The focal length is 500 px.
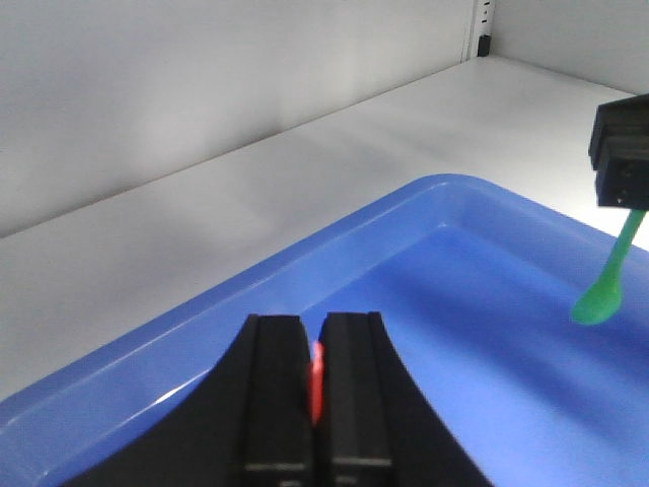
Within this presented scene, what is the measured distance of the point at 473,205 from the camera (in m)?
0.334

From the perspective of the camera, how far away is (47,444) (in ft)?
0.729

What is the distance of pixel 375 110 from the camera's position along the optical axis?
51.8 cm

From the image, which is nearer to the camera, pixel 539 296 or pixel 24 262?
pixel 539 296

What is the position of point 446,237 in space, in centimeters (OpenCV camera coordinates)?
(9.0, 1.1, 33.6)

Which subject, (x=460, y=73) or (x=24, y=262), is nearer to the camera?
(x=24, y=262)

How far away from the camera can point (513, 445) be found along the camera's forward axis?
0.220 metres

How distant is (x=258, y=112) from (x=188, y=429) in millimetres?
422

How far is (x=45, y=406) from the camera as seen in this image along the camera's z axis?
0.220 meters

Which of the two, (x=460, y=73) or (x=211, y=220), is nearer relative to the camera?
(x=211, y=220)

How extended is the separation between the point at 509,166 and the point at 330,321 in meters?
0.349

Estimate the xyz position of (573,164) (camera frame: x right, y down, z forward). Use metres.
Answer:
(0.213, -0.046, 0.411)

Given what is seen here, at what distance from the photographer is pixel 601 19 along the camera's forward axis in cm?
51.5

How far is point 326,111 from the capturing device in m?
0.523

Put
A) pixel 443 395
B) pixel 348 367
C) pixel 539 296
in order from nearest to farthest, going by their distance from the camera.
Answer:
pixel 348 367 < pixel 443 395 < pixel 539 296

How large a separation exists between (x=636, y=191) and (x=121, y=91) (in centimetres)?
34.5

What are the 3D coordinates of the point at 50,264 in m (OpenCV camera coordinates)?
(-0.181, 0.030, 0.345)

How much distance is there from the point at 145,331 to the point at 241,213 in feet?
0.492

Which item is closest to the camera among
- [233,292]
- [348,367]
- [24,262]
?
[348,367]

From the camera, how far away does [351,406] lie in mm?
83

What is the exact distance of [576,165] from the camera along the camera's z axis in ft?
1.347

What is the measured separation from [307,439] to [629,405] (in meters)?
0.221

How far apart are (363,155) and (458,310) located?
7.66 inches
